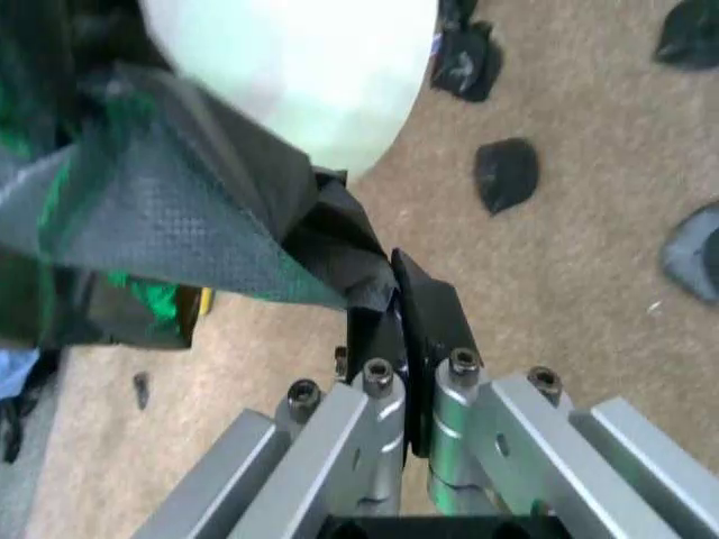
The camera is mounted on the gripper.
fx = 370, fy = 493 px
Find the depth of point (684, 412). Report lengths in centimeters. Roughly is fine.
26 centimeters.

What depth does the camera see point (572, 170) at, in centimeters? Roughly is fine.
33 centimeters.

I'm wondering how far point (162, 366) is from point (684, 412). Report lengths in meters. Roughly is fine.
0.58 meters.

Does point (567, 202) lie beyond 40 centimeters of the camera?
No.

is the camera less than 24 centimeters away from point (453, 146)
No.

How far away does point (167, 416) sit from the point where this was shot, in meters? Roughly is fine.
0.49 meters.

